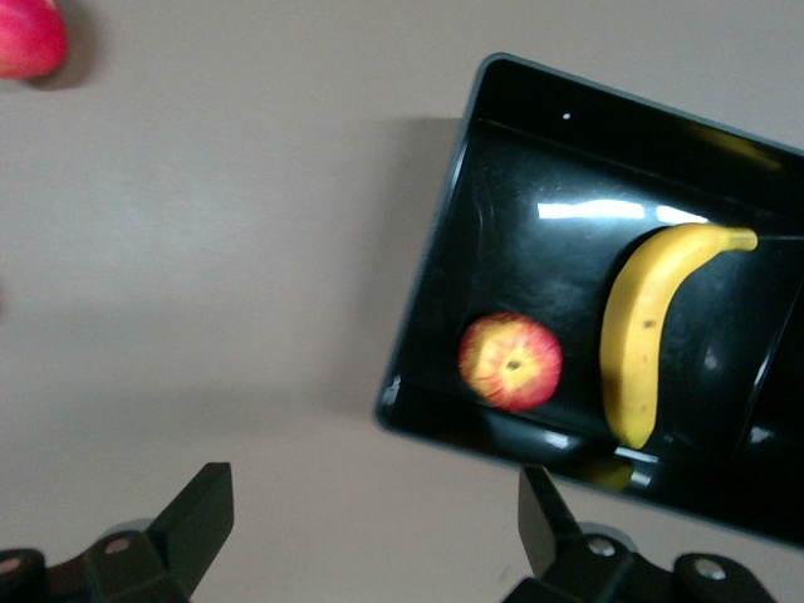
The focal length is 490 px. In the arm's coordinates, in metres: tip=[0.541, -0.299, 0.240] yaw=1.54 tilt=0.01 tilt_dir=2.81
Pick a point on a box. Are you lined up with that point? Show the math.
Box: pixel (434, 289)
Spot straight below the gripper: (389, 385)
Gap right in the image ≈ 0.034 m
Gap up in the image ≈ 0.057 m
Image right, in the arm's axes = (cos(yaw), sin(yaw)) = (cos(1.54), sin(1.54)) = (0.031, 1.000)
Image up, in the arm's axes = (-sin(yaw), cos(yaw)) = (-1.000, 0.031)
Move = gap right × image right + gap up × image up = 0.034 × (0.031, 1.000) + 0.057 × (-1.000, 0.031) = (-0.056, 0.036) m
New position = tip + move = (0.541, -0.299) + (-0.056, 0.036) = (0.485, -0.263) m
Length of the move = √((-0.056)² + 0.036²) = 0.067 m
Lined up (within 0.02 m)? 0.067 ≥ 0.02, so no
